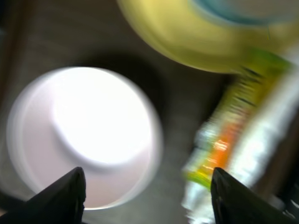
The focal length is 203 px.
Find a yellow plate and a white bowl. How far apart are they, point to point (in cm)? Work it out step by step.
Yellow plate: pixel (210, 43), depth: about 18.9 cm
White bowl: pixel (86, 137), depth: about 20.9 cm
Difference in the image plane: about 15.2 cm
Depth difference = 20.9 - 18.9 = 2.0 cm
Distance = sqrt(difference in the image plane^2 + depth difference^2) = sqrt(15.2^2 + 2.0^2) = 15.3 cm
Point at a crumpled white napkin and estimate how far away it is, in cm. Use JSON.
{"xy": [277, 124], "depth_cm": 18.6}
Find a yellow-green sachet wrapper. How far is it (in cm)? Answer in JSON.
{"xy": [235, 118], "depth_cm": 17.9}
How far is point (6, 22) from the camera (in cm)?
19.9
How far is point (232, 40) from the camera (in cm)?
18.7
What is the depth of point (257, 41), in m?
0.184
